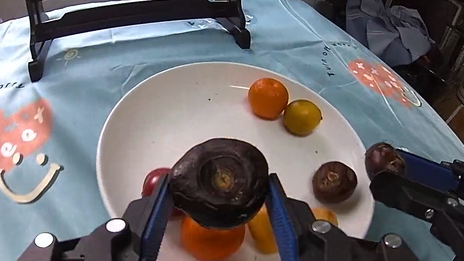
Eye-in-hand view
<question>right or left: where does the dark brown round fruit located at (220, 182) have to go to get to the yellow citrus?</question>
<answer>Right</answer>
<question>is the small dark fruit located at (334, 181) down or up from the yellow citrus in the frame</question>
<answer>Down</answer>
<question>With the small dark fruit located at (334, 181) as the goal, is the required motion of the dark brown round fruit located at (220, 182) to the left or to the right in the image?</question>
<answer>Right</answer>
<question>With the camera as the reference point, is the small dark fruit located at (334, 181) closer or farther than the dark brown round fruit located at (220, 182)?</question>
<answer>Farther</answer>
